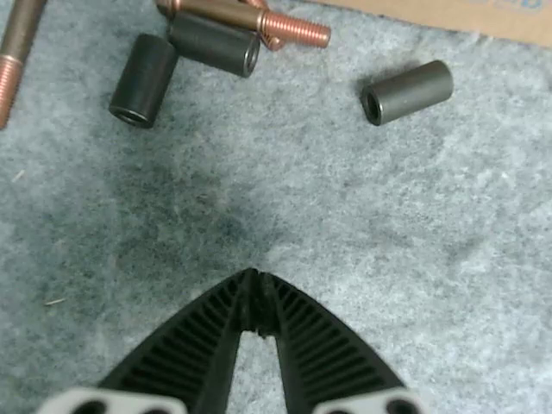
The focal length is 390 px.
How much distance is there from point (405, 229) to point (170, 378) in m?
0.110

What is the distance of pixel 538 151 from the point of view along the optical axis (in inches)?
6.75

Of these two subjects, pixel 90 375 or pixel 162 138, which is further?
pixel 162 138

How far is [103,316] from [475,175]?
0.529 feet

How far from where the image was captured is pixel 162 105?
16.6 cm

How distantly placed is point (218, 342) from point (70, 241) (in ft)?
0.298

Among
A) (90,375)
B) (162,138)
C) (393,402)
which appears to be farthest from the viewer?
(162,138)

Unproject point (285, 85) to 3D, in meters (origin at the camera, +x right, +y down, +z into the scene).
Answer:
(-0.001, -0.053, 0.171)

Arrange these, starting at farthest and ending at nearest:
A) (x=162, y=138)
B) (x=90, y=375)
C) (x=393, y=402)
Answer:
(x=162, y=138)
(x=90, y=375)
(x=393, y=402)

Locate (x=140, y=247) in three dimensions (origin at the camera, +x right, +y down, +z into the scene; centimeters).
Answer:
(-5.7, 1.6, 15.3)

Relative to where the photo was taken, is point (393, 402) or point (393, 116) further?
point (393, 116)

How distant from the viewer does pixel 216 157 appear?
0.163 meters

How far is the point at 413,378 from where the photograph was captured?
0.491ft

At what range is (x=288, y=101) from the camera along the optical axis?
0.557ft

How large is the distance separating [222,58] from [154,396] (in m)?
0.127

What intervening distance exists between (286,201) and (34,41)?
0.129m

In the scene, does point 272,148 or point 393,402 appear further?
point 272,148

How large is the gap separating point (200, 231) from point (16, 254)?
0.070 meters

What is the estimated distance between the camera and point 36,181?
0.157 meters

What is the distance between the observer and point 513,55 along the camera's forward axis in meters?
0.180

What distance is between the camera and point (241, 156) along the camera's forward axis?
16.3 centimetres

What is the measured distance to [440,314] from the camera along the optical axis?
0.504 feet

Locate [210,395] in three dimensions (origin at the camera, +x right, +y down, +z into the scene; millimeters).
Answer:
(-16, 40, 83)
